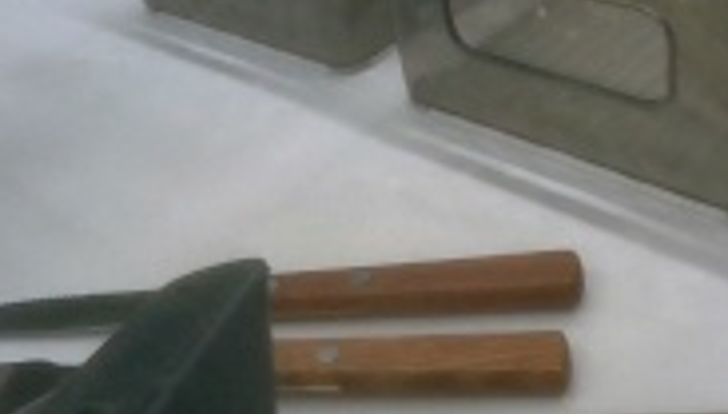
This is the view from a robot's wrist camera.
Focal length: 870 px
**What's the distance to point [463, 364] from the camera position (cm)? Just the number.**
21.2

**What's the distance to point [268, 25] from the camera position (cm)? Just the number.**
37.9

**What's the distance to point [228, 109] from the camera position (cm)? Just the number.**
35.7

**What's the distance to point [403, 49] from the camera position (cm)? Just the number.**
31.8

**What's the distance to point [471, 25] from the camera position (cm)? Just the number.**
28.5

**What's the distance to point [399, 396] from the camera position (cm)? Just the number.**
22.2

